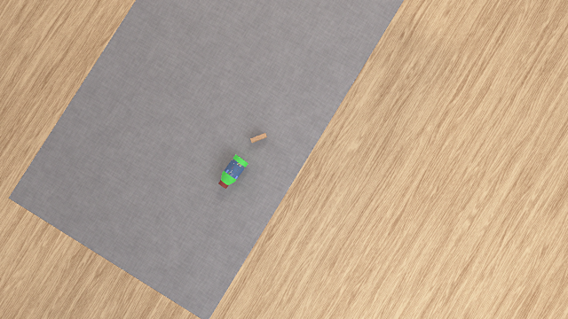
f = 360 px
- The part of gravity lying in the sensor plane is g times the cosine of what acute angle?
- approximately 87°
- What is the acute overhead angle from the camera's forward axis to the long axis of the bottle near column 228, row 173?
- approximately 37°
